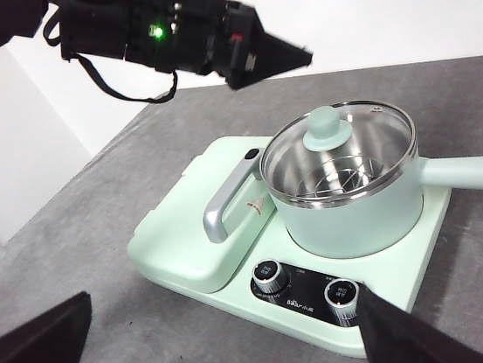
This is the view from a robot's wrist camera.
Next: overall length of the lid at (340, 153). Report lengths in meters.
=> Probably 0.155 meters.
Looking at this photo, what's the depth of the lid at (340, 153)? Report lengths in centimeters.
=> Estimated at 41.0 centimeters.
